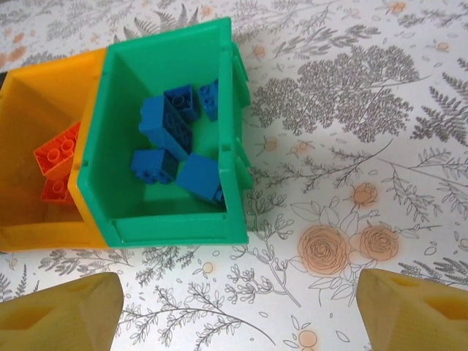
Question: How far forward must the end effector still travel before its fingertips come level with the yellow-orange bin near 29,95, in centimetres? No need to be exact. Spell it out.
Answer: Twenty-four centimetres.

Question: How far forward must the end effector still travel before its fingertips come level with the green bin near 175,229, in centimetres? No need to be exact. Spell it out.
Answer: Eleven centimetres.

Question: From the gripper's perspective, how far above or below its aim is the yellow-orange bin near 29,95, in centimetres? No need to be exact. Spell it out.
Answer: Up by two centimetres.

Question: Estimate how far the yellow-orange bin near 29,95 sits to the left or right of the gripper tips. Report lengths in centimetres. No need to be exact. Spell it out.
Answer: Left by twenty-two centimetres.

